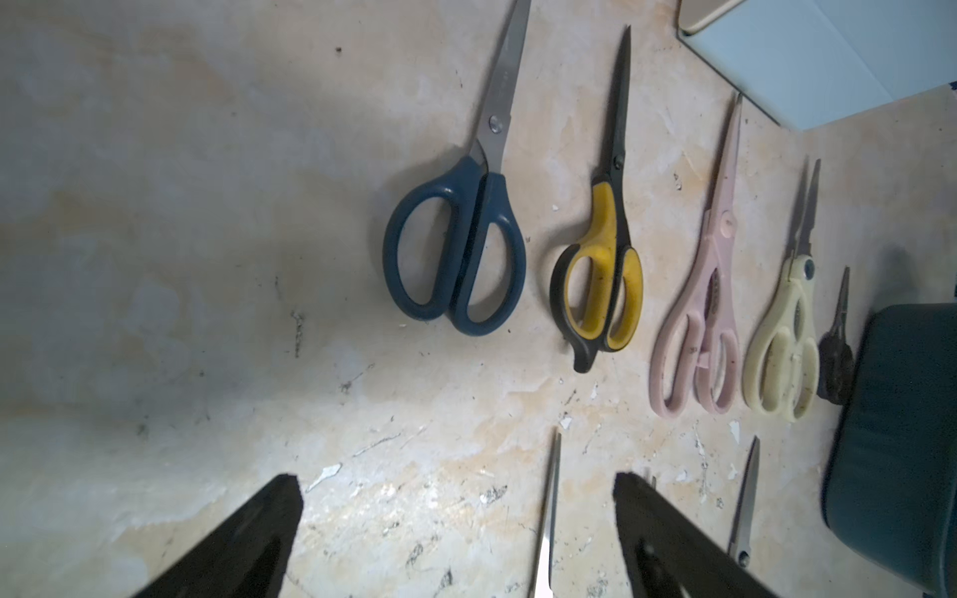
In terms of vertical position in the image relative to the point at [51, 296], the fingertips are further down.
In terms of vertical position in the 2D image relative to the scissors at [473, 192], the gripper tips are further down.
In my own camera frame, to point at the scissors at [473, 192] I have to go up.
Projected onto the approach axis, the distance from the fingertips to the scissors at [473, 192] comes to 86 mm.
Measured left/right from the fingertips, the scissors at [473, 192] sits 3 mm to the right.
